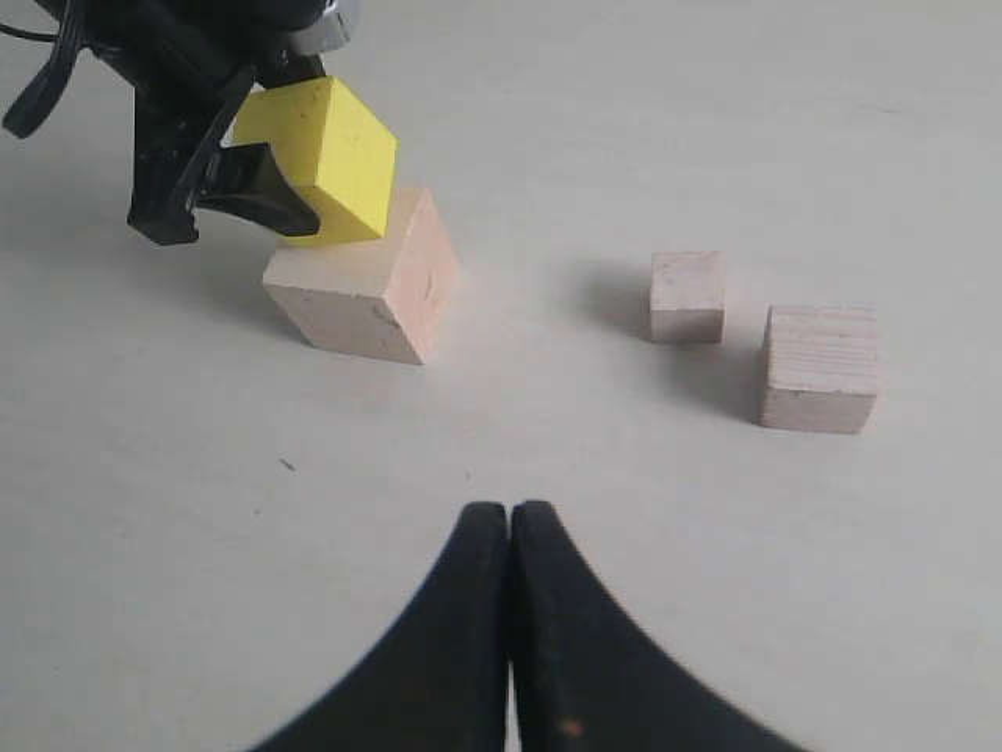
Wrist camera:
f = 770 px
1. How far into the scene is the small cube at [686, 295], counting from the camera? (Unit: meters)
~0.433 meters.
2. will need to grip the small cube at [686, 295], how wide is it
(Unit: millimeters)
~40 millimeters.
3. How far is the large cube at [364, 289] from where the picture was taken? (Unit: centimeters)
~42.8 centimeters.
